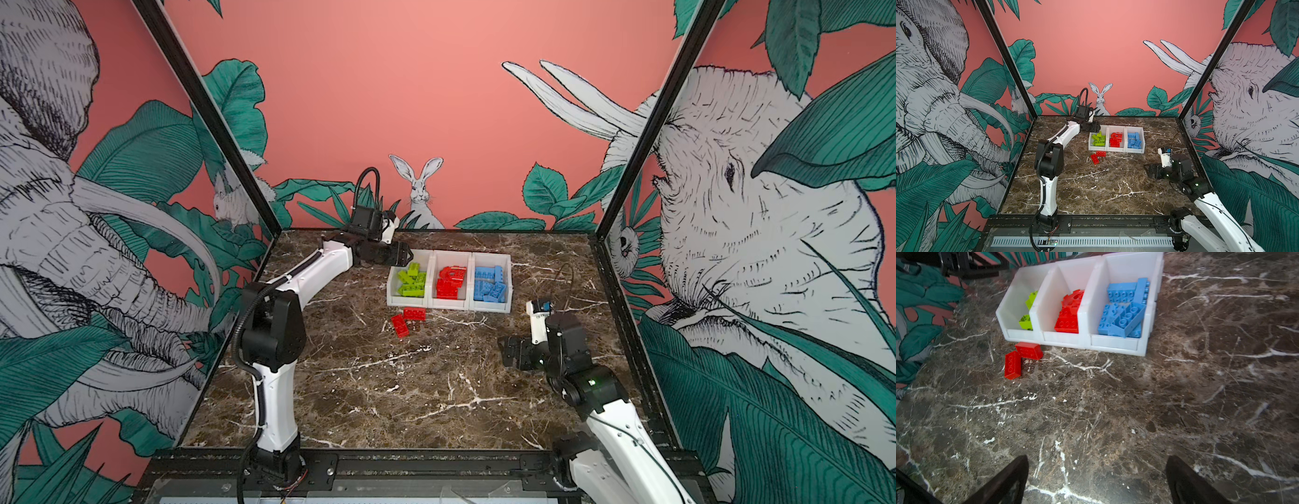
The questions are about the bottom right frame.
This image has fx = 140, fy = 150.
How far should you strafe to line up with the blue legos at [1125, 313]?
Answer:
Around 58 mm right.
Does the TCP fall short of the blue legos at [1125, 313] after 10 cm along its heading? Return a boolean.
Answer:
True
